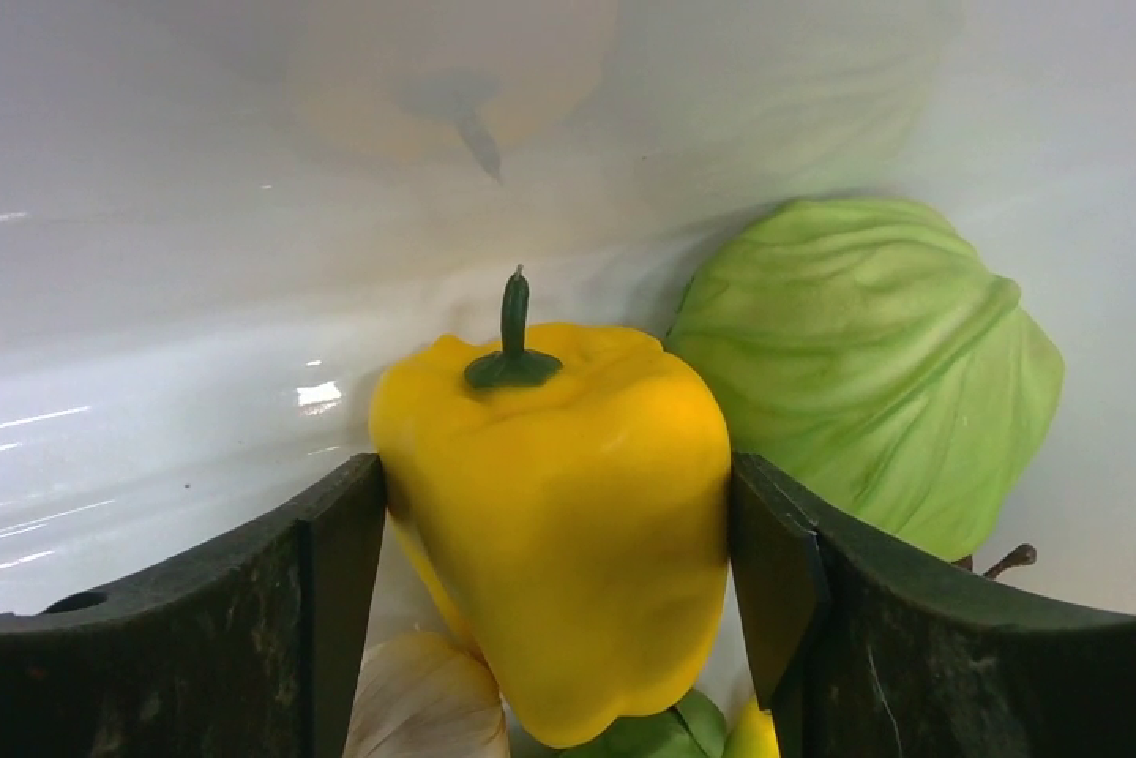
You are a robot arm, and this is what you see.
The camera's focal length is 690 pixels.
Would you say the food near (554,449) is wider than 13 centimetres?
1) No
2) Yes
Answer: 1) No
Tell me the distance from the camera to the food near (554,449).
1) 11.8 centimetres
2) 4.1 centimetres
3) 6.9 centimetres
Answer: 1) 11.8 centimetres
